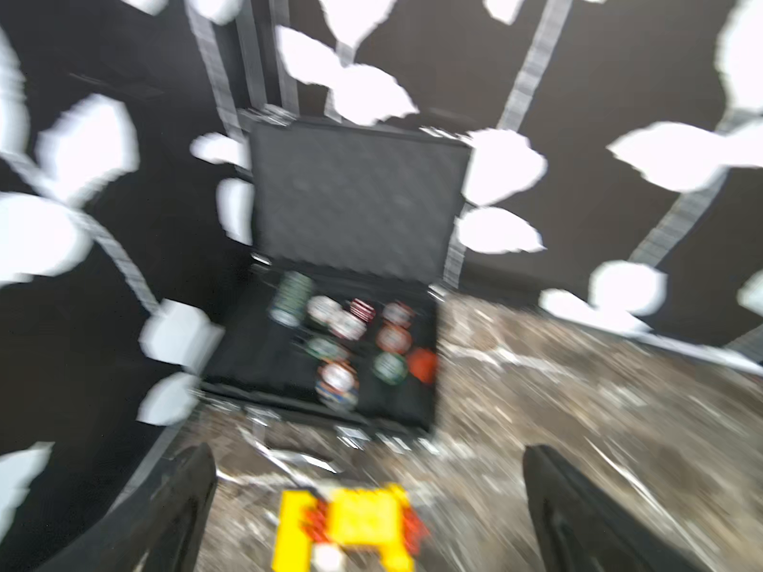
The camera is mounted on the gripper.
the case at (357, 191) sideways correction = Left: 1.3 cm.
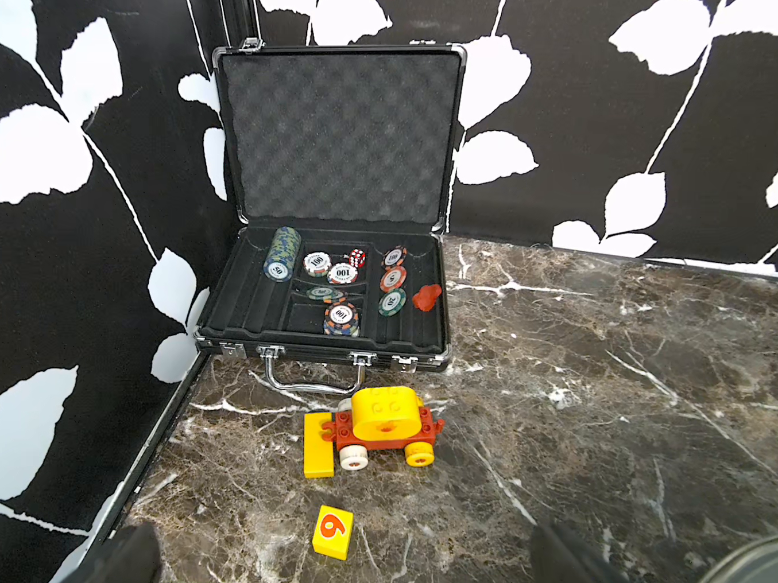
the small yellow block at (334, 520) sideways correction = Left: 0.6 cm.
